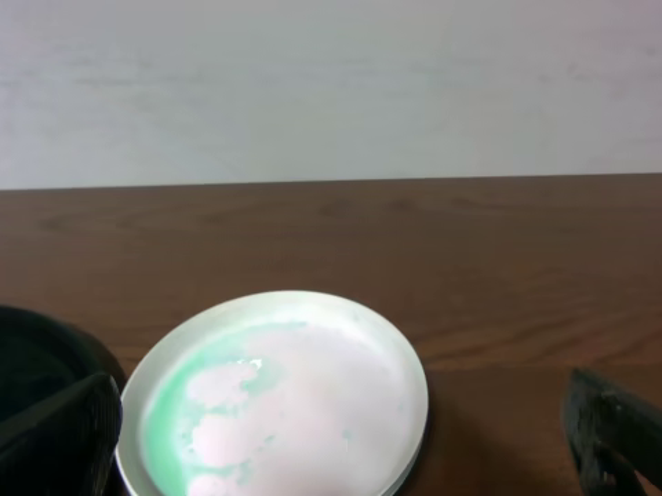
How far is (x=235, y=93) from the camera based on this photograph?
551 millimetres

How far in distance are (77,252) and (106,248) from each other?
2.9 cm

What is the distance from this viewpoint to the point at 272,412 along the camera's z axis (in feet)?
0.939

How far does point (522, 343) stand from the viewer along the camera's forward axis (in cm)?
33.8

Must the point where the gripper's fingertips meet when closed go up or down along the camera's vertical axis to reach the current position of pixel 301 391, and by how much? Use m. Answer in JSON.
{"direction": "down", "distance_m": 0.062}

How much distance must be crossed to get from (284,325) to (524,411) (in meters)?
0.176

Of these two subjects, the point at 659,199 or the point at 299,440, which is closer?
the point at 299,440

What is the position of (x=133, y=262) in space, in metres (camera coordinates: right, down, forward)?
(-0.200, 0.015, 0.451)

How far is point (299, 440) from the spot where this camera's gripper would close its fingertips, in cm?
19.4

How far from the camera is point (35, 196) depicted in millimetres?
598

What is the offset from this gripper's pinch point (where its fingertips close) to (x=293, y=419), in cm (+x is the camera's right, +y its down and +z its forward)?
(-2.4, 7.4, 18.7)

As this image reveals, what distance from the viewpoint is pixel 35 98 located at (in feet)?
1.812

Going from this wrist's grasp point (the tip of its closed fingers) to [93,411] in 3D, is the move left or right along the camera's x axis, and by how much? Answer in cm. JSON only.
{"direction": "left", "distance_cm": 4.6}

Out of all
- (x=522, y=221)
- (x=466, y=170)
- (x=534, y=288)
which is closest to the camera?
(x=534, y=288)

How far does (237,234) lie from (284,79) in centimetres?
20.3

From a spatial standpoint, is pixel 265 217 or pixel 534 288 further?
pixel 265 217

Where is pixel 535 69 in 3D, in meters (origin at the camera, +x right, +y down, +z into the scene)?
(0.248, -0.217, 0.537)

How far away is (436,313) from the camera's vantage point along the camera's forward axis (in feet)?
1.217

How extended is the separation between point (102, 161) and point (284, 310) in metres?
0.402

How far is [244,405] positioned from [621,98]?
57.6 centimetres

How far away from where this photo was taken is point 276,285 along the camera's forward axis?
0.412m

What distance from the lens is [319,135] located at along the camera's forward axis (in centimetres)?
58.0

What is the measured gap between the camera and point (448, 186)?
0.589m

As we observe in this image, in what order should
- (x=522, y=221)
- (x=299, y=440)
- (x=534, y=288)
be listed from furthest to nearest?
(x=522, y=221) > (x=534, y=288) > (x=299, y=440)

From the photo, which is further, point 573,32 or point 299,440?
point 573,32

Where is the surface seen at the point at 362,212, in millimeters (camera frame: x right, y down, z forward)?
(37, -42, 529)

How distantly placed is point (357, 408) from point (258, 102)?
0.407 m
